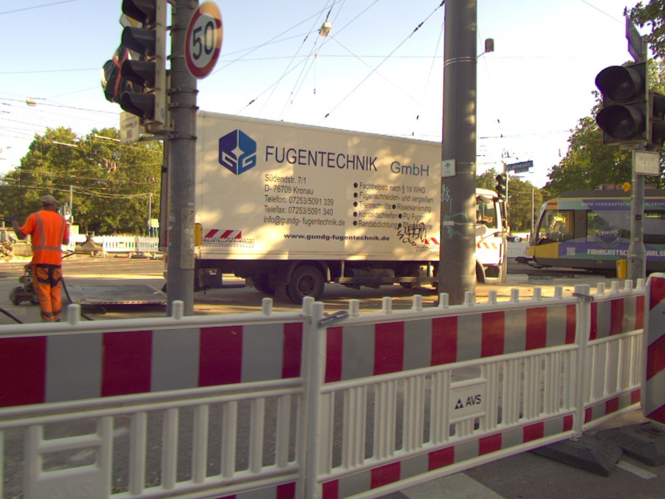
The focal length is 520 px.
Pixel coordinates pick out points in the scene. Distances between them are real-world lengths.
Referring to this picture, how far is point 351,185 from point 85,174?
6976 cm

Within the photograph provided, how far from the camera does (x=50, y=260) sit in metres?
6.56

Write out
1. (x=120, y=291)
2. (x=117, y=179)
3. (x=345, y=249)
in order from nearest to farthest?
(x=120, y=291) < (x=345, y=249) < (x=117, y=179)

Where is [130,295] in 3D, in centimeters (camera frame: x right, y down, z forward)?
(-346, 77, 860)

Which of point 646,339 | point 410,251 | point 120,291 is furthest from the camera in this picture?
point 410,251

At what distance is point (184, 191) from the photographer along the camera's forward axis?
453 centimetres

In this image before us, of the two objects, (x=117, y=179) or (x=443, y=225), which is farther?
(x=117, y=179)

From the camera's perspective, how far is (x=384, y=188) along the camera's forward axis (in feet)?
36.1

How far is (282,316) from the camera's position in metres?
8.51

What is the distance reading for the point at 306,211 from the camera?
32.9 ft

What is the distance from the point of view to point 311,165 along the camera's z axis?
10.0 meters

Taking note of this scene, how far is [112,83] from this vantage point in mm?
4573

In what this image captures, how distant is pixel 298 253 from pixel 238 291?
2.09m

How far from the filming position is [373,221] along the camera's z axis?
1088 centimetres

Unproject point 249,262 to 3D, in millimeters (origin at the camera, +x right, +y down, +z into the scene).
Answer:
(-1671, 250, 10298)

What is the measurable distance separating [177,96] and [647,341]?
415 centimetres

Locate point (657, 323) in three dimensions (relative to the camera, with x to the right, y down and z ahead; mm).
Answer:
(2311, 506, 3970)

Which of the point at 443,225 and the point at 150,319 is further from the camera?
the point at 443,225

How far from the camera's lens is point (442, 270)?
32.8 feet

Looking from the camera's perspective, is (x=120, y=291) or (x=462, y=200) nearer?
(x=120, y=291)

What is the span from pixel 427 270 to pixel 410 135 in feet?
9.53

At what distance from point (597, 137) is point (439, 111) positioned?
471 centimetres

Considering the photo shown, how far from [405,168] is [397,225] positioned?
118 cm
